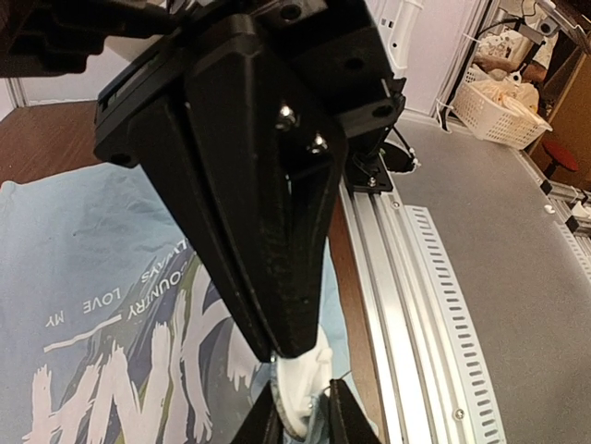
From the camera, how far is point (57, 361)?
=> 20.3 centimetres
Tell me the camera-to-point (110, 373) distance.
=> 21.1 centimetres
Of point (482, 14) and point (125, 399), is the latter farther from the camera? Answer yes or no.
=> no
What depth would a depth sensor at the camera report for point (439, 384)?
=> 25.3 centimetres
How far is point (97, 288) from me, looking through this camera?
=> 25.9 centimetres
